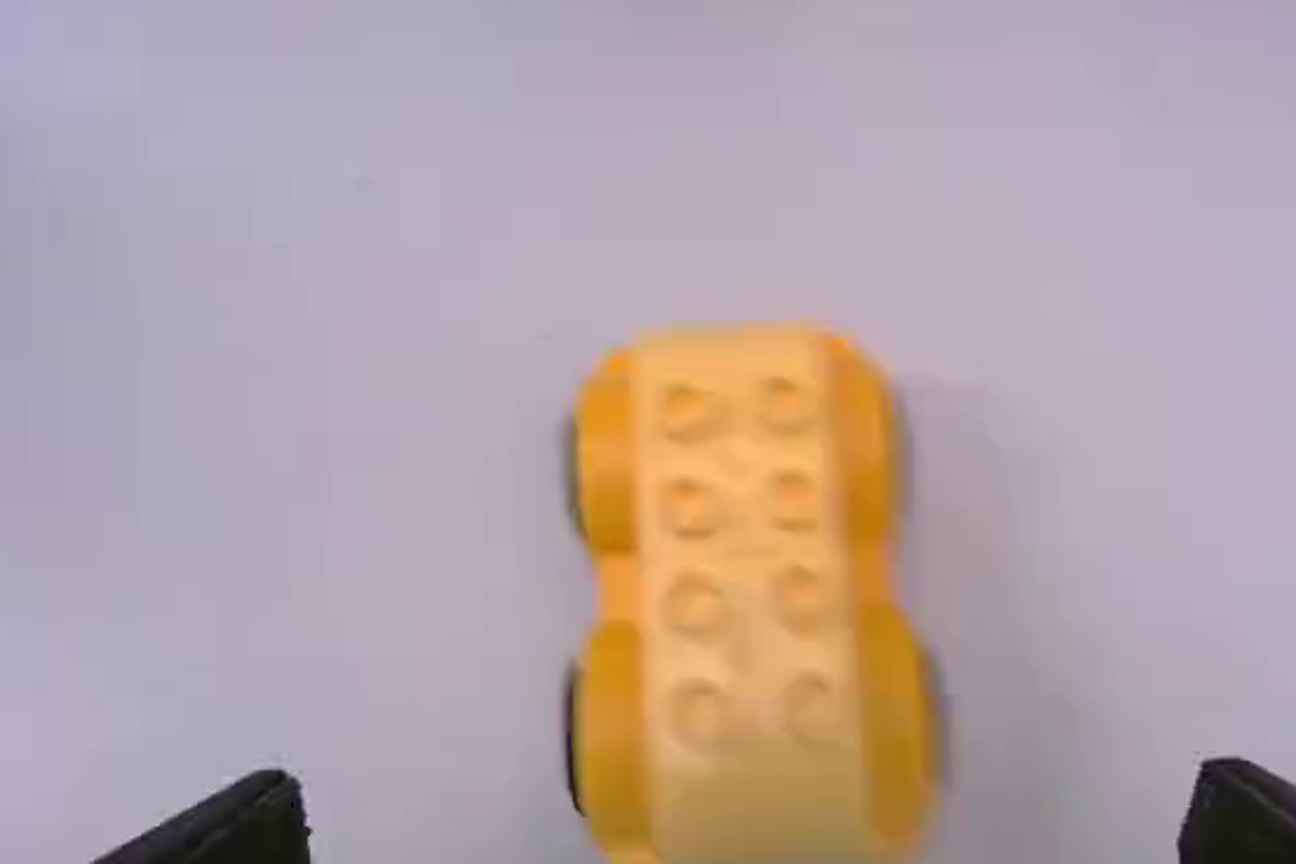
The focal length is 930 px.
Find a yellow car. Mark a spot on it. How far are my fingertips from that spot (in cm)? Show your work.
Where the fingertips would meet: at (751, 817), depth ~ 9.5 cm
Yellow car: at (761, 613), depth ~ 14.1 cm
Forward = object depth - fingertip depth = 14.1 - 9.5 = 4.6 cm
Right of the fingertips ~ 0.2 cm
Down from the fingertips ~ -1.4 cm
Straight-line distance = sqrt(forward**2 + right**2 + down**2) = sqrt(4.6**2 + 0.2**2 + (-1.4)**2) = 4.8 cm
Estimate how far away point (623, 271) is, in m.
0.204
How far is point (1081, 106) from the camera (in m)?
0.217
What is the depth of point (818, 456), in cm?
14.7
